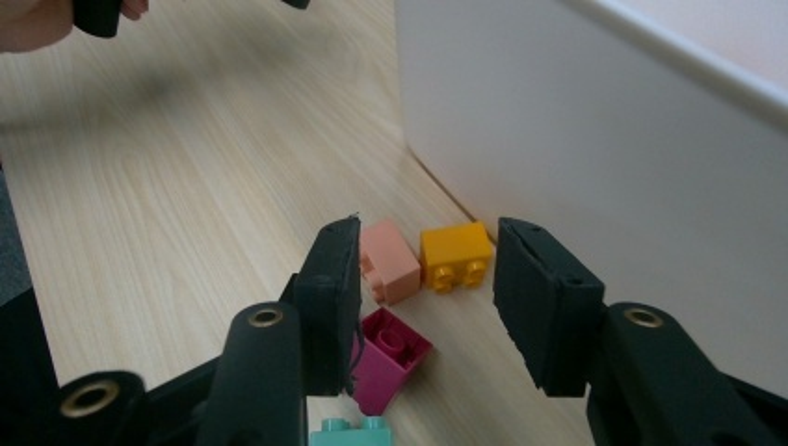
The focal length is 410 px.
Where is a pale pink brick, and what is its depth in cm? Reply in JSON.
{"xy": [391, 262], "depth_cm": 19.0}
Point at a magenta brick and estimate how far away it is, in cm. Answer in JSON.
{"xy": [391, 359], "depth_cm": 16.9}
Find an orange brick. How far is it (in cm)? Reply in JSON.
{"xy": [454, 257], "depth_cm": 19.0}
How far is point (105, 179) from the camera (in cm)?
26.1
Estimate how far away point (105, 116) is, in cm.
29.1
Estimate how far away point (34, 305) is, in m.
0.305
